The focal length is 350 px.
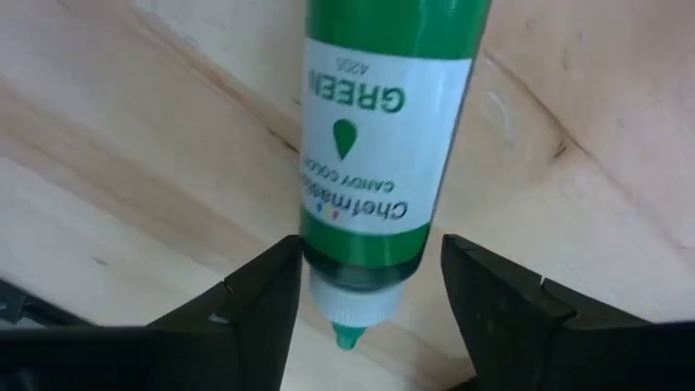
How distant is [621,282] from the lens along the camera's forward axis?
0.387 feet

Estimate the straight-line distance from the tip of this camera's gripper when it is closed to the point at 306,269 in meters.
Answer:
0.030

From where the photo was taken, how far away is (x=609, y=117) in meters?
0.092

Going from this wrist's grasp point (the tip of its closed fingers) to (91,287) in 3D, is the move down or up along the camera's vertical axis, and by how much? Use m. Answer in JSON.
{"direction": "down", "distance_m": 0.022}

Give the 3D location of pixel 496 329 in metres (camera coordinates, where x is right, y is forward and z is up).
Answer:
(0.033, 0.077, -0.030)

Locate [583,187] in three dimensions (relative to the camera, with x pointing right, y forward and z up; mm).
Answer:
(69, 102, 2)

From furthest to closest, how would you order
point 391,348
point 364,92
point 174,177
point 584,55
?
point 391,348
point 174,177
point 584,55
point 364,92

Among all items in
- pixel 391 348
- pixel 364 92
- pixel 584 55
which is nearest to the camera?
pixel 364 92

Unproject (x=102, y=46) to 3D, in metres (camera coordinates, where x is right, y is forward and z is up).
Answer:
(-0.067, 0.097, 0.041)

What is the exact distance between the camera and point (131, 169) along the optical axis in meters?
0.117

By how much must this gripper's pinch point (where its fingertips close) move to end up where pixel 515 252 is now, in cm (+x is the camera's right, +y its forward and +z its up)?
(4.6, 0.7, -0.1)

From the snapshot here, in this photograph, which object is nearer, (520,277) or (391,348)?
(520,277)

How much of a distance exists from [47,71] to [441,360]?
172 millimetres

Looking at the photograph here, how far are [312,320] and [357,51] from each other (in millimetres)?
115

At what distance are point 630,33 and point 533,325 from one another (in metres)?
0.071

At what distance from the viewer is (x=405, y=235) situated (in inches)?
3.18

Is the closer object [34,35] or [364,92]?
[364,92]

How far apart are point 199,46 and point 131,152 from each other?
0.145 ft

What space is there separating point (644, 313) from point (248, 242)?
143mm

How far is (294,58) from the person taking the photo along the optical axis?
9.3 cm

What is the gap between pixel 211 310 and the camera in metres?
0.062

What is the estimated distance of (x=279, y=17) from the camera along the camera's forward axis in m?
0.088

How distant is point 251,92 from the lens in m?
0.099

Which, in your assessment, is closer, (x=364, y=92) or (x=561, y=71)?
(x=364, y=92)

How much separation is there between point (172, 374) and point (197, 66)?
8.4cm

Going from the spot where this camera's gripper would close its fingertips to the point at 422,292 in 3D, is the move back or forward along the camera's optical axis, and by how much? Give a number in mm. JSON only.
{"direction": "forward", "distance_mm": 21}

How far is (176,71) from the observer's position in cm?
9.8
